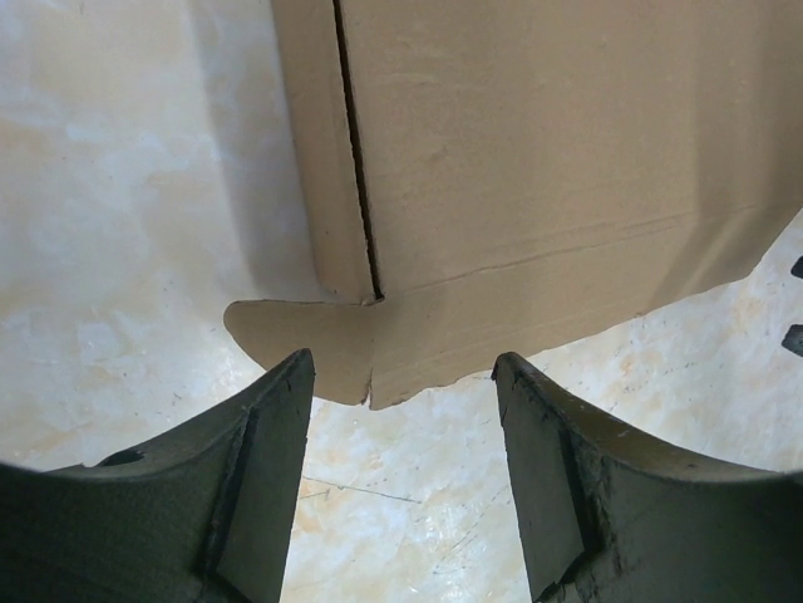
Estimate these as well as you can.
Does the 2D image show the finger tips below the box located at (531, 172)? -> Yes.
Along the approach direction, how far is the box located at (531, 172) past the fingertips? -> ~0.071 meters.
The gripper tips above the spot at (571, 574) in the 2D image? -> Yes.
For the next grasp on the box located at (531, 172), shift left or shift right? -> Right.
